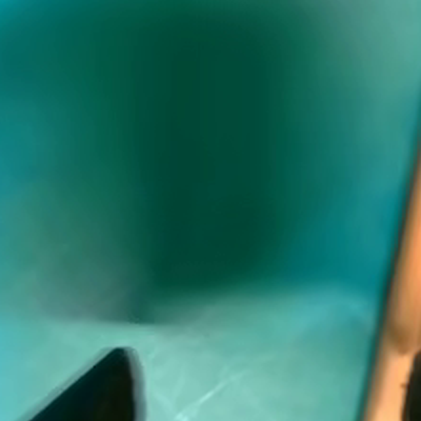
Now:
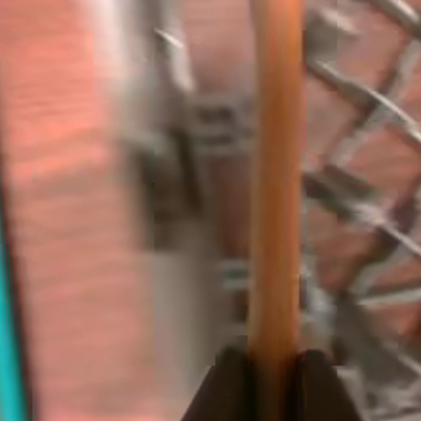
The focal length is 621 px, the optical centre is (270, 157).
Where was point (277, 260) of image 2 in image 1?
moved
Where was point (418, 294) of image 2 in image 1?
out of view
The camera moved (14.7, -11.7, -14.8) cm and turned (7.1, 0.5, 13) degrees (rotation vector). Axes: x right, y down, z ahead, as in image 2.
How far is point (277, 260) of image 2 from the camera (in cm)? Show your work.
In image 1: it moved, so can't triangulate
Depth ≈ 9.2 cm
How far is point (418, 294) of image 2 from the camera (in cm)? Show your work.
In image 1: out of view, so can't triangulate
Depth ≈ 25.0 cm
